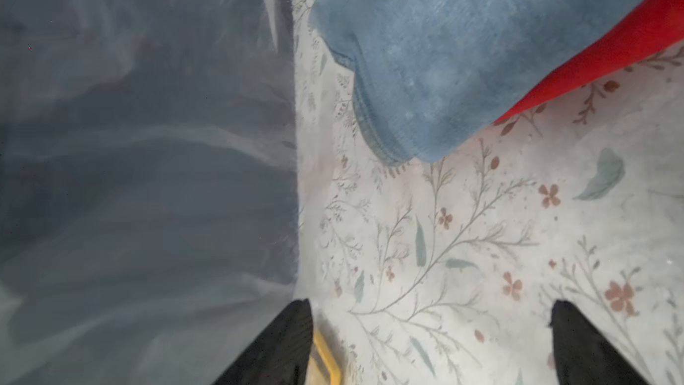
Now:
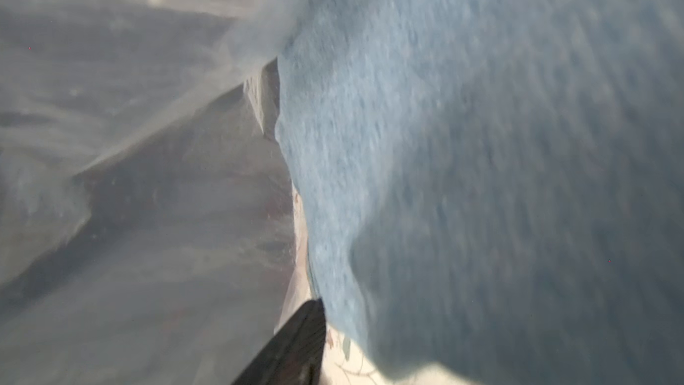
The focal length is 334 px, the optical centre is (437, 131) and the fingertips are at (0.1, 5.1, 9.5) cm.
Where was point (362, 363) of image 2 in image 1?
[377, 298]
